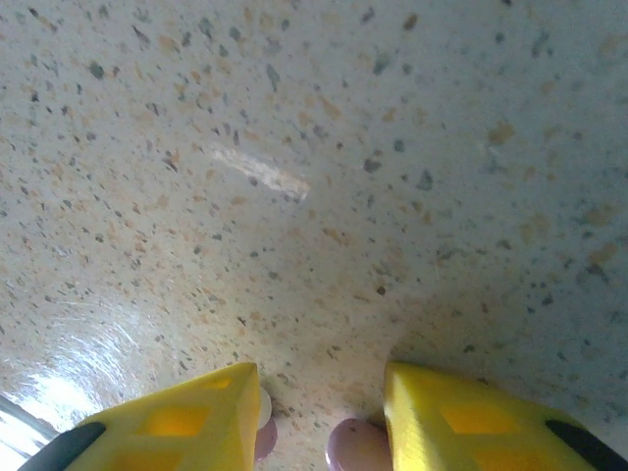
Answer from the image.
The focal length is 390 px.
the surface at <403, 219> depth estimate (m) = 0.072
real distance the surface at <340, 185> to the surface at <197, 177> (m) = 0.033
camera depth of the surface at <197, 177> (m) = 0.085
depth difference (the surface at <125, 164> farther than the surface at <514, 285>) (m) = 0.021
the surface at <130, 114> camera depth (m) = 0.084
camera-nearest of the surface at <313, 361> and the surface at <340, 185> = surface at <340, 185>
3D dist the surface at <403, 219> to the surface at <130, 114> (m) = 0.063
